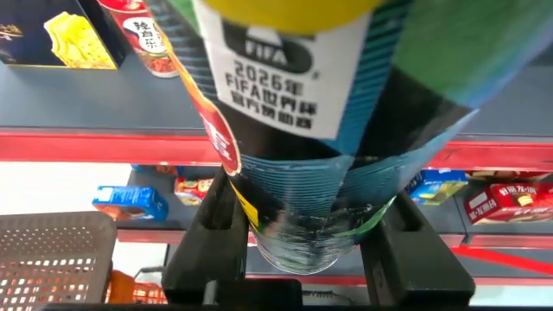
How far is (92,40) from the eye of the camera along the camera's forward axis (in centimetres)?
33.3

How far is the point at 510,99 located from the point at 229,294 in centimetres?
45.3

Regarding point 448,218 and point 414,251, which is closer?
point 414,251

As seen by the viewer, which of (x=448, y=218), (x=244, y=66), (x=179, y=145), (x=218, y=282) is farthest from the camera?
(x=448, y=218)

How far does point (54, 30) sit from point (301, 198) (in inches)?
15.76

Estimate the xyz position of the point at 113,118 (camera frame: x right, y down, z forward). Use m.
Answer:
(-0.183, -0.046, 0.318)

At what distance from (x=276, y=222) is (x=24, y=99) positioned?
39.0 cm

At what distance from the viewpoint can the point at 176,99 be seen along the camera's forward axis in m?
0.334

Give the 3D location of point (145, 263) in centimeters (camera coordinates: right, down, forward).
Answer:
(-44.9, 36.0, 96.9)

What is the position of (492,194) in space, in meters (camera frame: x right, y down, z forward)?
(0.481, 0.079, 0.623)

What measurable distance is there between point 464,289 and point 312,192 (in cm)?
4.4

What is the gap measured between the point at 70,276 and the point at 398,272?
0.427m

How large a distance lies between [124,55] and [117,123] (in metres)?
0.124

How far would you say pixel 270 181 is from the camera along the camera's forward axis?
2.39 inches

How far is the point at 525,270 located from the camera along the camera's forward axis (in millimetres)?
1007

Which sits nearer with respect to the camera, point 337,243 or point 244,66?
point 244,66

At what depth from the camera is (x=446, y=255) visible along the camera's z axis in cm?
7.5

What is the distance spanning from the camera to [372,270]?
8.7 centimetres

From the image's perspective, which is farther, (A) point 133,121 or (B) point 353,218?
(A) point 133,121

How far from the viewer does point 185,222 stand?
2.220ft

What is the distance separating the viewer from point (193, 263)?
0.242 feet

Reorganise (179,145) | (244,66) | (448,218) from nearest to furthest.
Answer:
(244,66) < (179,145) < (448,218)

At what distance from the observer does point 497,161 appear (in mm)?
340
